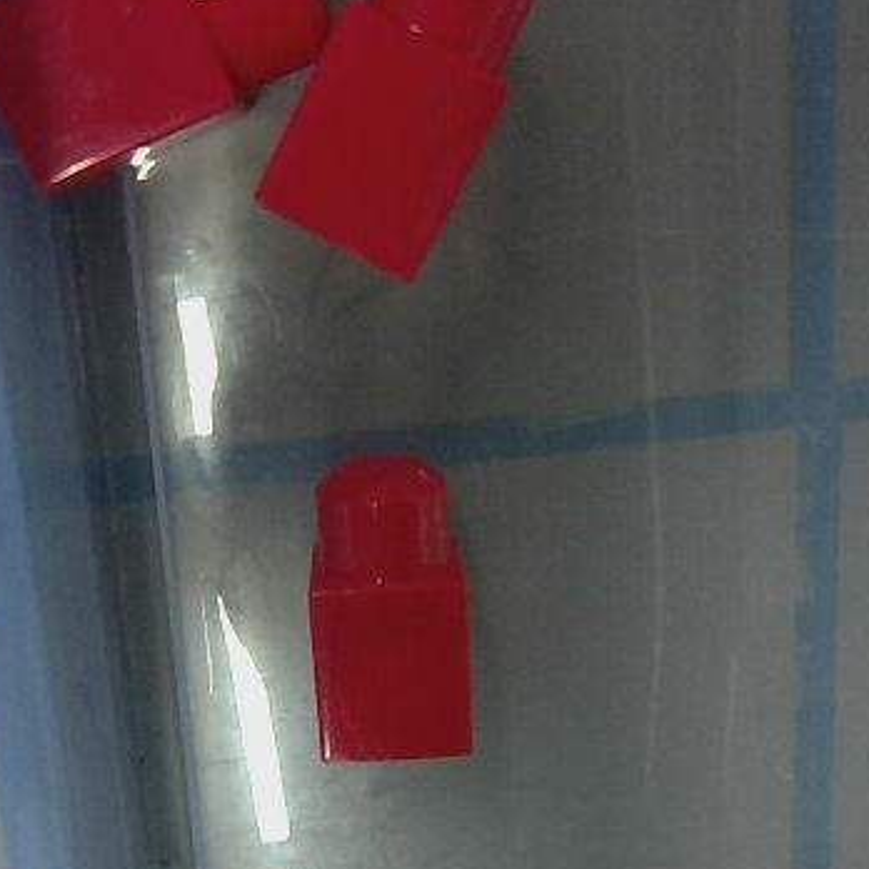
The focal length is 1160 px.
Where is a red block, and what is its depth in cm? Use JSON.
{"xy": [393, 640], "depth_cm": 22.1}
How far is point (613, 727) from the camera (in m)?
0.272
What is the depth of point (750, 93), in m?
0.229
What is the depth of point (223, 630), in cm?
26.1
